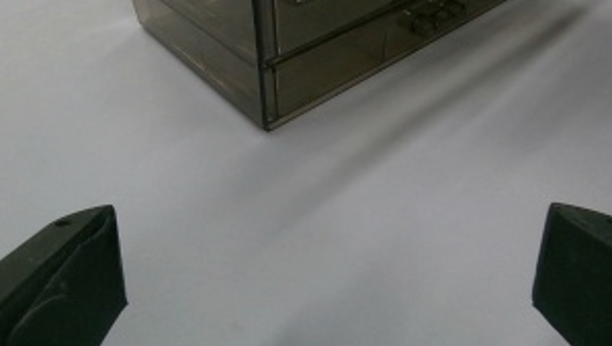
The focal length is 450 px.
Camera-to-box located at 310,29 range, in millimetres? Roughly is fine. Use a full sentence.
The z-distance from the camera to the box located at 310,29 is 197 mm.
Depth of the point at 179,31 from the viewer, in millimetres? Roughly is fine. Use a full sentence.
In camera coordinates, the point at 179,31 has a depth of 236 mm.
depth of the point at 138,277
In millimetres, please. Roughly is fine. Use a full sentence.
The point at 138,277 sits 162 mm from the camera.
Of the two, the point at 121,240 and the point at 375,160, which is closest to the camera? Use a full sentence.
Of the point at 121,240 and the point at 375,160, nearest the camera position is the point at 121,240.
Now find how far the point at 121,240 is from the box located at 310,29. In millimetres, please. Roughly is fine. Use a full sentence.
A straight line from the box located at 310,29 to the point at 121,240 would be 119 mm long.
